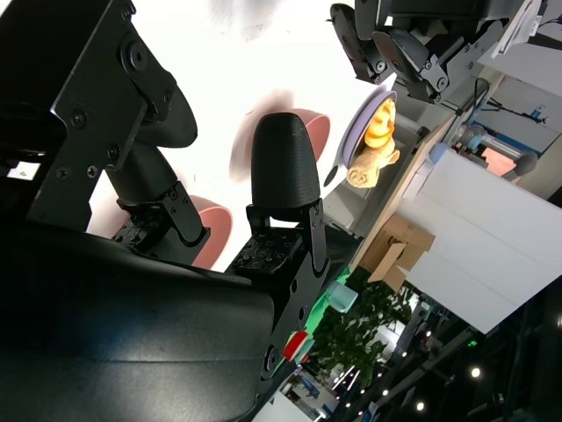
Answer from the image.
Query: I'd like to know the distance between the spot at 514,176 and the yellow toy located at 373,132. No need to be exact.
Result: about 2.2 metres
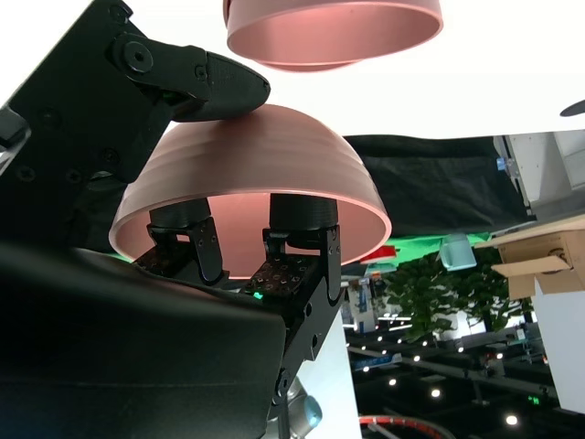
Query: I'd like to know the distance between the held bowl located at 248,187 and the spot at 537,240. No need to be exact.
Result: about 2.5 metres
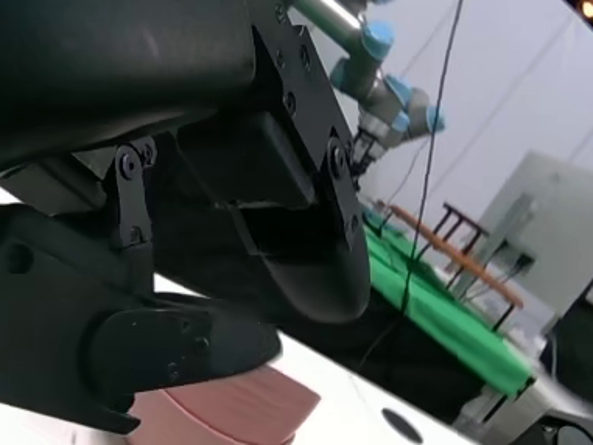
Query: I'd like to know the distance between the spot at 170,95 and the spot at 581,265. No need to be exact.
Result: about 1.7 metres
